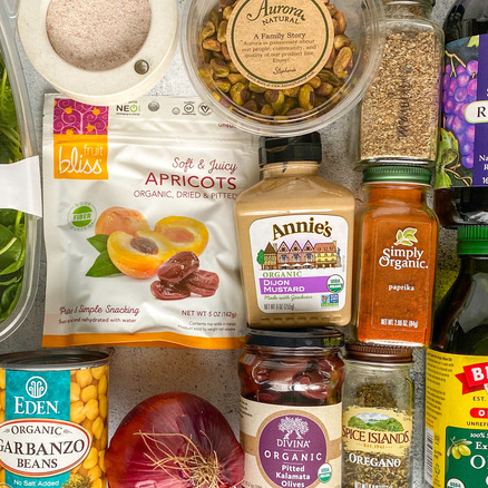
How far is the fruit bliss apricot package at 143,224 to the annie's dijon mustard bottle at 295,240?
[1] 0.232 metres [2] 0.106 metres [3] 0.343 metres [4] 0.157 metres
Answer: 2
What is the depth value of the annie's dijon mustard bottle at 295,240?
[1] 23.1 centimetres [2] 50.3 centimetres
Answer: 2
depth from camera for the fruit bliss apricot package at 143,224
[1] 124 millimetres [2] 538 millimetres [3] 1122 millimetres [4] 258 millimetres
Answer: 2
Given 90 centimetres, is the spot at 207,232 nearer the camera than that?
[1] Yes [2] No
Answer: 1
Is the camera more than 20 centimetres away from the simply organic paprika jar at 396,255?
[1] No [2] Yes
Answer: 2
